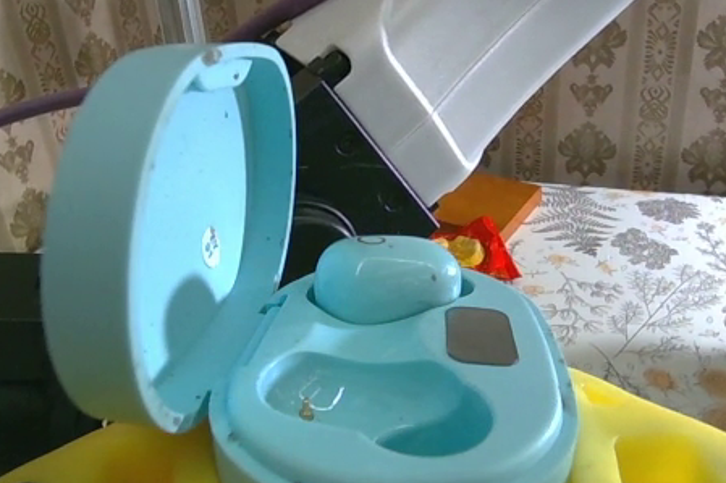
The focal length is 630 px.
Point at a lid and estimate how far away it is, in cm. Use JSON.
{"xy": [173, 226], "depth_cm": 7.4}
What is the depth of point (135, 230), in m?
0.051
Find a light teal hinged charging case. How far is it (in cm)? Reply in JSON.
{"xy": [400, 436], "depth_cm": 6.7}
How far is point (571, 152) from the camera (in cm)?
76.7
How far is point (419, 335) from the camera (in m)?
0.078
